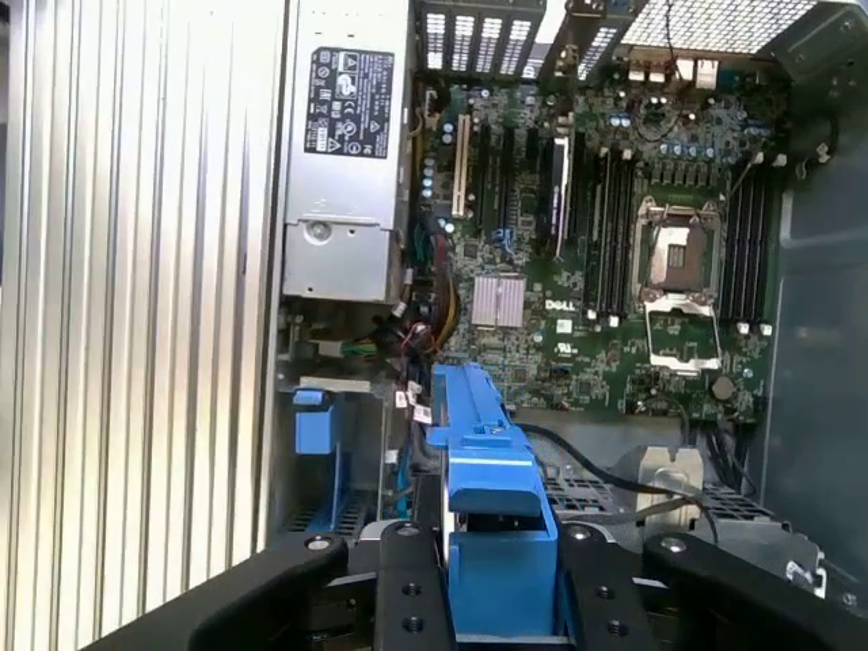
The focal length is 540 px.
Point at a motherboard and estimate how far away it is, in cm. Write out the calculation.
Position in the image: (606, 213)
Edge pixels: (590, 411), (606, 84)
Size in the image = √((606 − 590)² + (411 − 84)²) = 327 px
Actual size ≈ 29.3 cm
Depth = focal length × actual size / size in the image = 540 × 29.3 / 327 = 48.4 cm
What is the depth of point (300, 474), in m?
0.416
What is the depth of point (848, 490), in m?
0.382
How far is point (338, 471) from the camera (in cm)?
38.7
